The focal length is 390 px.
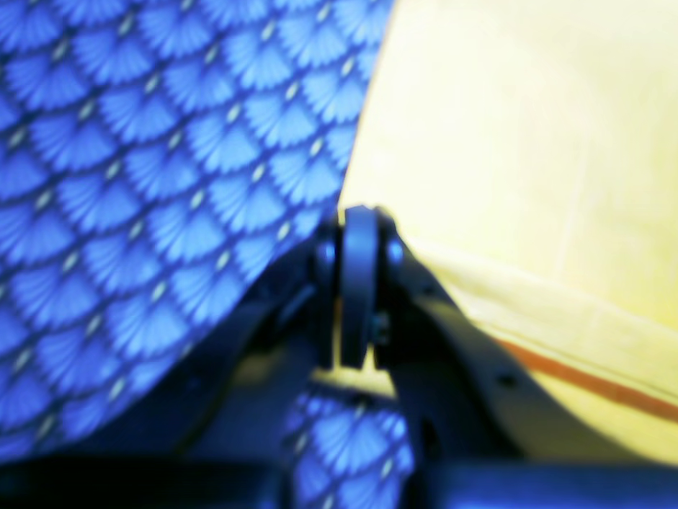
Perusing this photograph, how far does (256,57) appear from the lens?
0.589ft

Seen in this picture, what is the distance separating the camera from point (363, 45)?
185 millimetres

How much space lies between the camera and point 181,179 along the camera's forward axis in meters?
0.171

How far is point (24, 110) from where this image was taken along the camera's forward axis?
0.552 feet

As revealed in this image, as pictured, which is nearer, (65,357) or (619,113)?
(65,357)

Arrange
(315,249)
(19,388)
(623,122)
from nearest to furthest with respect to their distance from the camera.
1. (315,249)
2. (19,388)
3. (623,122)

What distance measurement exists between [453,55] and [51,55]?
18.2 centimetres

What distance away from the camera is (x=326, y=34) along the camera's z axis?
18.4 cm

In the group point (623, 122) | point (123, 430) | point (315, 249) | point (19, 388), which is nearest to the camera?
point (123, 430)

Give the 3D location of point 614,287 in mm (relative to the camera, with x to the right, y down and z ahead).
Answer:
(132, 16, 183)

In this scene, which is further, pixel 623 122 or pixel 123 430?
pixel 623 122

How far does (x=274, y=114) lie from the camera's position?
17.8 cm

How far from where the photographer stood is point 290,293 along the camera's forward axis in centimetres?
8.6

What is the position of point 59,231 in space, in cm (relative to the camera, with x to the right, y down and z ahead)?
(-11.5, -1.0, 16.3)

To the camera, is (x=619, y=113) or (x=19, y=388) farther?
(x=619, y=113)

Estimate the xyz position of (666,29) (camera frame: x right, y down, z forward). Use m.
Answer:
(0.170, -0.117, 0.198)

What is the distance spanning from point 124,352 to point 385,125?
0.488ft

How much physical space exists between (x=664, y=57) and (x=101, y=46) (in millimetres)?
274

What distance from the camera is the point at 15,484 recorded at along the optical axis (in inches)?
1.58

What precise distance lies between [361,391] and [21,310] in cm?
14.2

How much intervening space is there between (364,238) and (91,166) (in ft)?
0.447

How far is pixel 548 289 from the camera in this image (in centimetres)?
18.0
